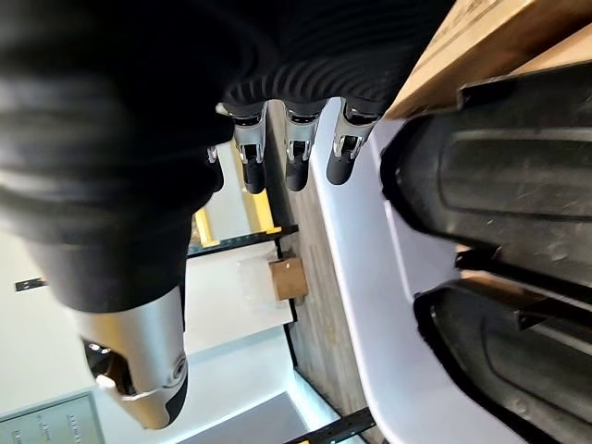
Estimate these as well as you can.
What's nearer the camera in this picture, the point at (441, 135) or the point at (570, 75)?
Going with the point at (570, 75).
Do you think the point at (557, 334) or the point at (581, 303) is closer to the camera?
Should be the point at (581, 303).
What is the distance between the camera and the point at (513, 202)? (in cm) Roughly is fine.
It's 25 centimeters away.
